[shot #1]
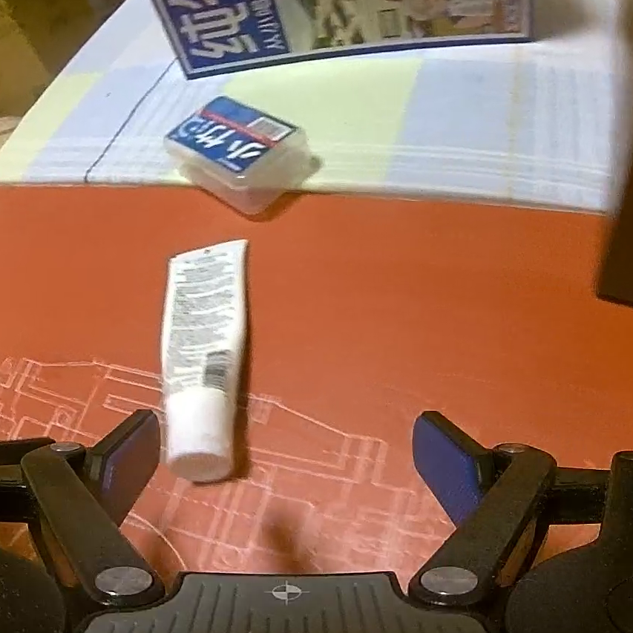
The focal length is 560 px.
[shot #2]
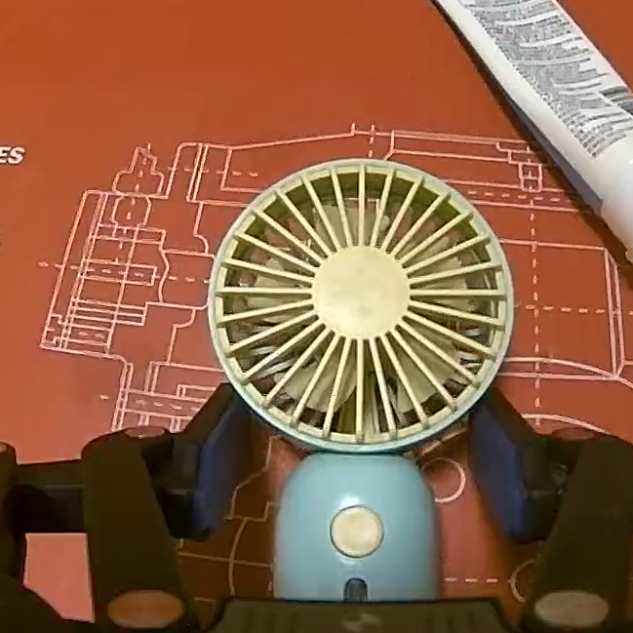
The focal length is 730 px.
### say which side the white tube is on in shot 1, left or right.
left

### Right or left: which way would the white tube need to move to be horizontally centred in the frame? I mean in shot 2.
left

